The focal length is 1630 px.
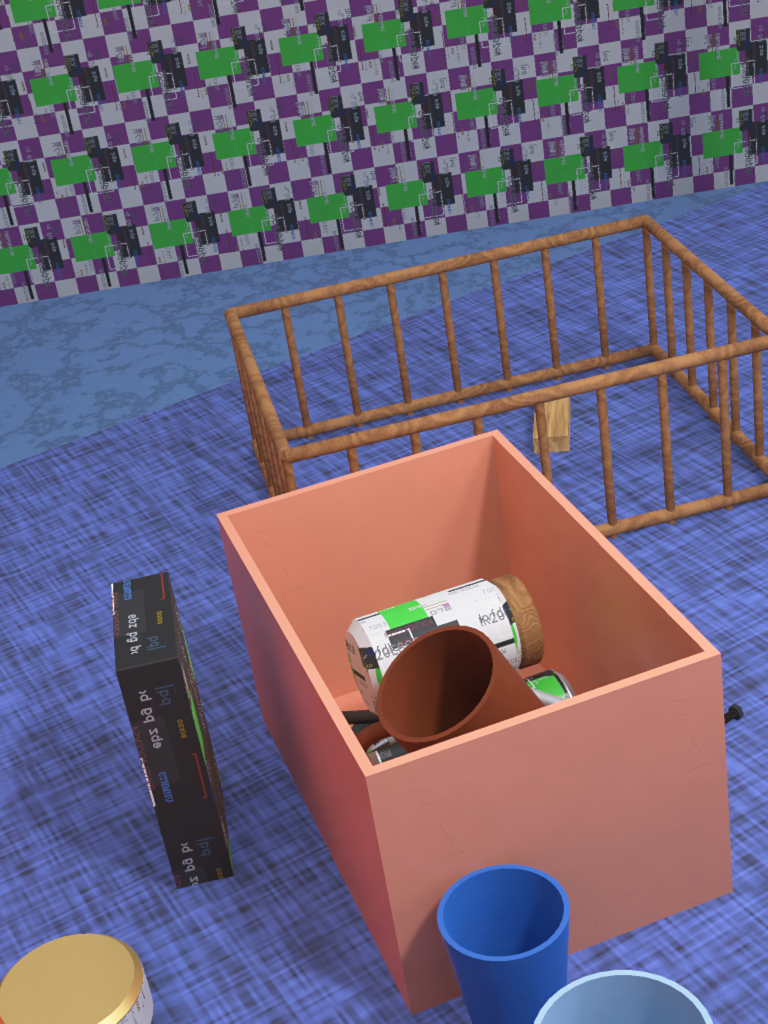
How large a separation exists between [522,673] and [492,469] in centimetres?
14.8

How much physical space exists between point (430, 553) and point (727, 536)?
0.272 meters

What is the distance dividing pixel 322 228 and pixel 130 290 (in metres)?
0.494

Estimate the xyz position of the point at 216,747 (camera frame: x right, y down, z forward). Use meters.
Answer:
(-0.116, 0.163, 1.128)

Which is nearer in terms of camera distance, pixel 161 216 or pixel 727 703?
pixel 727 703

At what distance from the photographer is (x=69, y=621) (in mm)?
1296

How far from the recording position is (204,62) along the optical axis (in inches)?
147.95

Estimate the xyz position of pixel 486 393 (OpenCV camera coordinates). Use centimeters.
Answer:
(9.6, -11.1, 152.4)

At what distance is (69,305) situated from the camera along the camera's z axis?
12.990 ft

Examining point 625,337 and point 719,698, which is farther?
point 625,337

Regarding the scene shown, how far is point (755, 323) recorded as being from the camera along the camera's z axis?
1.266 metres

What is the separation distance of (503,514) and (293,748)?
22.4 cm

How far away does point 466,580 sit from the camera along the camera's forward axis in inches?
45.12

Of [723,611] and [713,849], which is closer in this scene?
[713,849]

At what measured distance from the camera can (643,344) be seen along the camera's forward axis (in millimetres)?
1576

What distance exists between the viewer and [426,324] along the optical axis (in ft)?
5.549

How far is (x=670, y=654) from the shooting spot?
0.908 m
